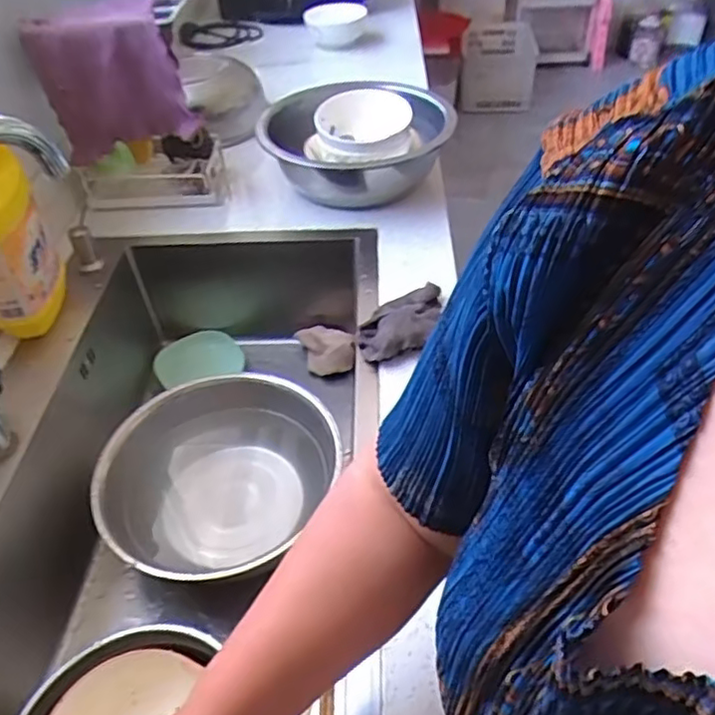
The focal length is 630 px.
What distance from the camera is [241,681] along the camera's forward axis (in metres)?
0.371

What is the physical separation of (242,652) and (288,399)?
491 millimetres

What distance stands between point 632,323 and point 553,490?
0.069 m

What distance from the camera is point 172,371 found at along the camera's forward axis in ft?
3.397

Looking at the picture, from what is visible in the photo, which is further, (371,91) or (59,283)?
(371,91)

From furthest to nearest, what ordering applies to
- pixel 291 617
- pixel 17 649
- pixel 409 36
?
pixel 409 36
pixel 17 649
pixel 291 617

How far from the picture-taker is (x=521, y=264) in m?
0.228

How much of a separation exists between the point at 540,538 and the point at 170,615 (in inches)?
24.62

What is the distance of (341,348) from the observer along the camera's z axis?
0.997 m

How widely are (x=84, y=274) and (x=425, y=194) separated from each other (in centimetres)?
53.5

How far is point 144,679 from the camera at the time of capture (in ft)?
2.019

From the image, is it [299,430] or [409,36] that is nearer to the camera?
[299,430]

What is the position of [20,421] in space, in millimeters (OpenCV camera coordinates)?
(-374, 71, 704)

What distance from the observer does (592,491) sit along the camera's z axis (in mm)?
223

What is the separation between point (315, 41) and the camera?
1.768 meters

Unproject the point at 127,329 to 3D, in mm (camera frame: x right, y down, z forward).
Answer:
(-356, -44, 985)

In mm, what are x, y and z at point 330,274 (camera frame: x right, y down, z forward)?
(-46, -141, 1076)

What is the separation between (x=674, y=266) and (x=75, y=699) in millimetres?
606

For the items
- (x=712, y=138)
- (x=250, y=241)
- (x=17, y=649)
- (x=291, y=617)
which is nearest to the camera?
(x=712, y=138)

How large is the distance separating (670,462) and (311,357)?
0.850 metres

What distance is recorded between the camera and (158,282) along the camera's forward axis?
3.287 feet

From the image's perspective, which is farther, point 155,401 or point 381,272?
point 381,272

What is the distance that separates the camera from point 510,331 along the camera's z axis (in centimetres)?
24.1
